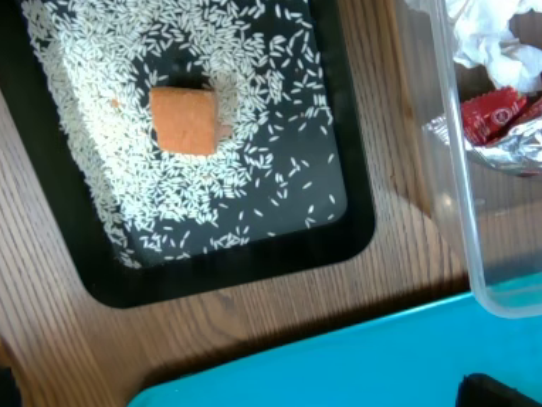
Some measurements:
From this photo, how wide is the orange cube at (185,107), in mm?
37 mm

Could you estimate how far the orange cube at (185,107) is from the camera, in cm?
26.4 cm

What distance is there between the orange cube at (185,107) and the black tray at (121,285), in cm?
13.0 cm

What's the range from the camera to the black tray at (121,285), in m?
0.316 m

